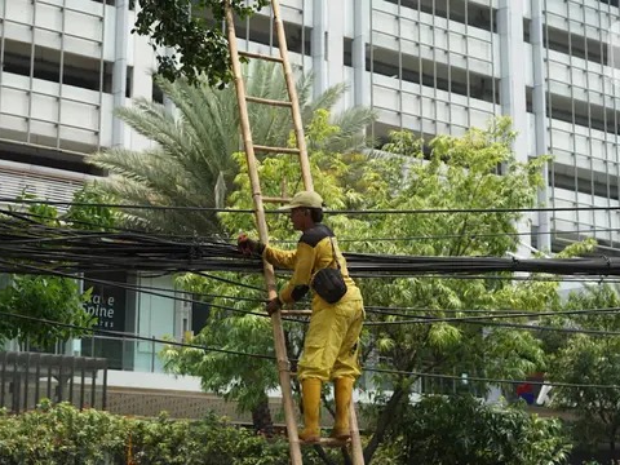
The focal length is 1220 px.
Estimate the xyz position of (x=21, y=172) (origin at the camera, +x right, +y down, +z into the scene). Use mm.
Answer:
(-7418, -1544, 31252)

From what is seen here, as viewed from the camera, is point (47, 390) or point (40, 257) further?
point (47, 390)

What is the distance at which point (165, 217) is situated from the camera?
2462cm

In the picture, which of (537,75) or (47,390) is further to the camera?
(537,75)

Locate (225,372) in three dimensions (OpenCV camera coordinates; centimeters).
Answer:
(-142, 235, 2051)

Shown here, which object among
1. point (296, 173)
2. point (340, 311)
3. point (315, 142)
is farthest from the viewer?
point (315, 142)

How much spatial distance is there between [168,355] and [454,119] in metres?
21.4

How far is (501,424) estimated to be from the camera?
20620mm

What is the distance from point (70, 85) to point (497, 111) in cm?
1560

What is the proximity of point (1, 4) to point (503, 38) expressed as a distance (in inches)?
725

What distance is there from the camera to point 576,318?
94.7 ft

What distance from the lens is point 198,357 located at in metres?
21.2

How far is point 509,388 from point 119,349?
9.63 metres

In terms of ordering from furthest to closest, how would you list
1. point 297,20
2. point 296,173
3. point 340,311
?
1. point 297,20
2. point 296,173
3. point 340,311

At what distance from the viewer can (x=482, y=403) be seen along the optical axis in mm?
20845

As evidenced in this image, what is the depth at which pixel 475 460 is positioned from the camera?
20778mm

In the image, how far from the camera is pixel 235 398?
70.3 feet

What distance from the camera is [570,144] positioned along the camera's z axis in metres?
43.8

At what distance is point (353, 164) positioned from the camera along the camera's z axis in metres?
25.3

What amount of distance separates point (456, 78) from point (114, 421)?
2476 centimetres

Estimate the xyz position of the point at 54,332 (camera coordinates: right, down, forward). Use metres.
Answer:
(-2.50, 0.98, 11.92)

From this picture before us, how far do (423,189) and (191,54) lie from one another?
10307 mm

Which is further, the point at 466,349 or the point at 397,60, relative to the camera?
the point at 397,60
